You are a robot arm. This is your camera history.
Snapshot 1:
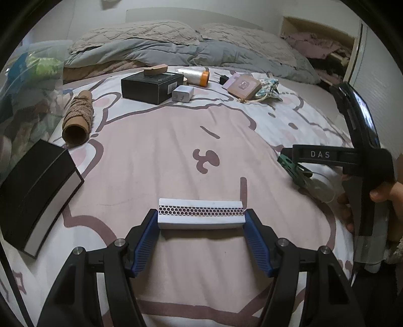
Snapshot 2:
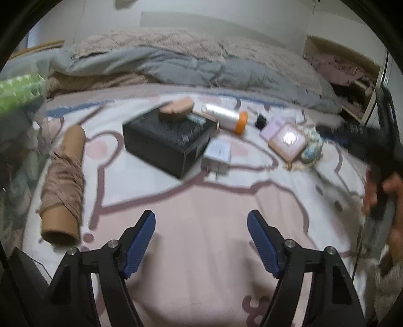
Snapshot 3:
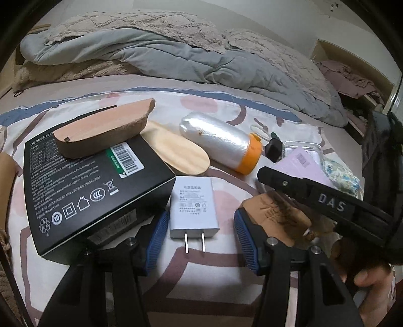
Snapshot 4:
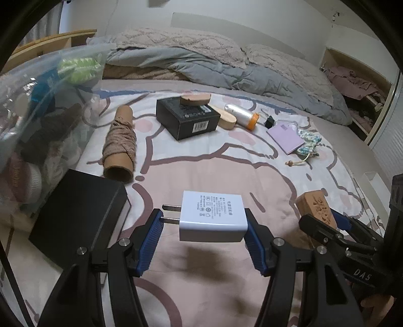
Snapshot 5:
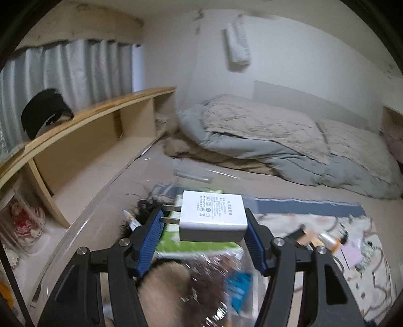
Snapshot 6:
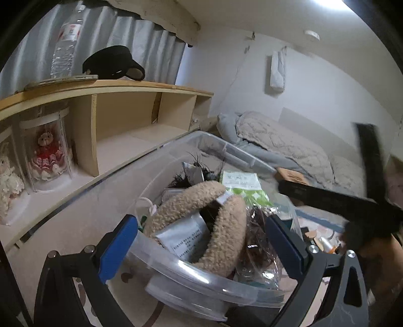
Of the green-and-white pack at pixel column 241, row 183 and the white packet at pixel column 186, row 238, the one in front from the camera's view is the white packet.
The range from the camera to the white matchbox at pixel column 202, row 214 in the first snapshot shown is 0.11 m.
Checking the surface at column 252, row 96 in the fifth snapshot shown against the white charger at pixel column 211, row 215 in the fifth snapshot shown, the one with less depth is the white charger at pixel column 211, row 215 in the fifth snapshot shown.
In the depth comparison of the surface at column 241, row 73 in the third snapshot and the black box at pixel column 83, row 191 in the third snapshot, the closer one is the black box at pixel column 83, row 191 in the third snapshot.
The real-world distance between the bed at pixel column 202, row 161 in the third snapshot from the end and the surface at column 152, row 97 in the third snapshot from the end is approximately 0.25 m.
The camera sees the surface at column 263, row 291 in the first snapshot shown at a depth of 0.09 m.
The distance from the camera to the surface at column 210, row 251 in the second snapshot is 0.13 m.
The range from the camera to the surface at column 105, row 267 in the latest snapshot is 0.06 m.
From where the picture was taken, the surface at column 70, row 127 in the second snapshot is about 0.19 m away.
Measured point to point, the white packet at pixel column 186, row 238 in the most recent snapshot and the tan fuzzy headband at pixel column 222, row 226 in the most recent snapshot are 0.05 m apart.
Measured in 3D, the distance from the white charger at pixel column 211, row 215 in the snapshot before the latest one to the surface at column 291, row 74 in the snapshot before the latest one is 1.15 m.
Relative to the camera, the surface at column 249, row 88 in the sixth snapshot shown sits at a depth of 1.02 m.
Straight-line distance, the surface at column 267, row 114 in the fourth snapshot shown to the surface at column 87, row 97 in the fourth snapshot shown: 0.50 m.
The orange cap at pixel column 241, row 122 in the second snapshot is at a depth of 0.26 m.
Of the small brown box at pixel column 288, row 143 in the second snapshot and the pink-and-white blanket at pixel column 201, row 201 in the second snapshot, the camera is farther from the small brown box.
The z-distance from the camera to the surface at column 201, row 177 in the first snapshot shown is 0.15 m.
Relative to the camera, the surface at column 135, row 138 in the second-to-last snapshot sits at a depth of 0.88 m.
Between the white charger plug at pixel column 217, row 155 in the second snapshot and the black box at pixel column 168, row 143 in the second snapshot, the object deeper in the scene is the white charger plug.
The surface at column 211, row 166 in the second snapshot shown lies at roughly 0.20 m from the camera.
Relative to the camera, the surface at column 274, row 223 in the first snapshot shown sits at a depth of 0.12 m.
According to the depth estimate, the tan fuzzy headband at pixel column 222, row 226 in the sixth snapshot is 0.17 m from the camera.
